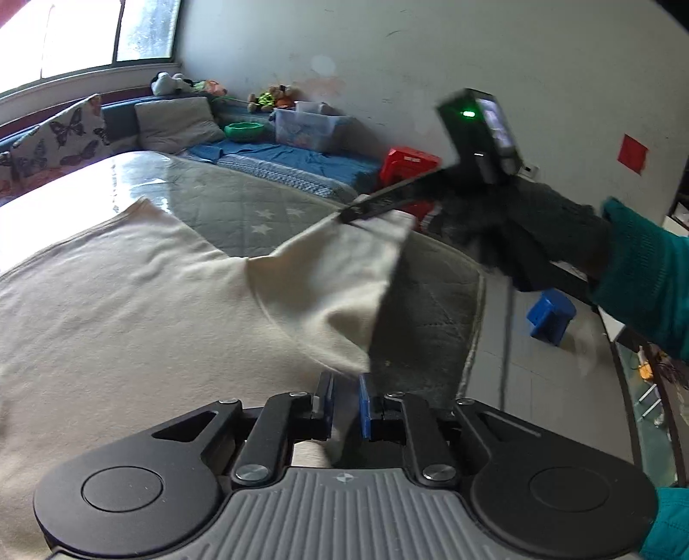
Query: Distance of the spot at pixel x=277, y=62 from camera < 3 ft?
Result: No
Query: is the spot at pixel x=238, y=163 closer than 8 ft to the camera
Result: Yes
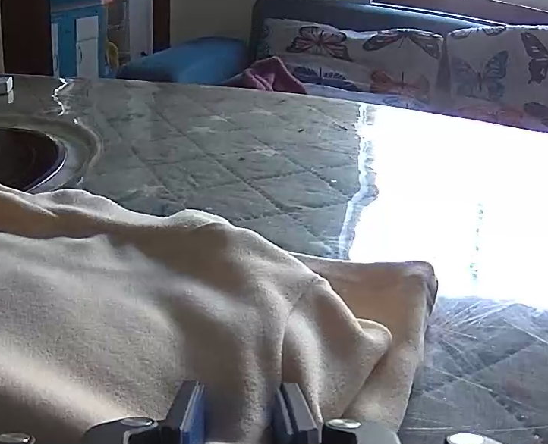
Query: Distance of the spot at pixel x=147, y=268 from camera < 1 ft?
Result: Yes
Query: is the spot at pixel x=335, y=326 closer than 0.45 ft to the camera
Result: No
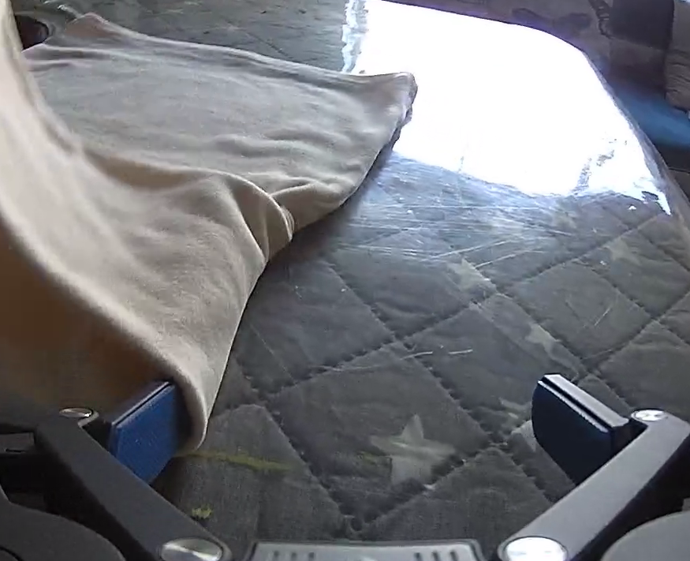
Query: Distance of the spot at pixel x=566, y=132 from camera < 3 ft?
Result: Yes
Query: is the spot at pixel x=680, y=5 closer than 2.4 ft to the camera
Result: No
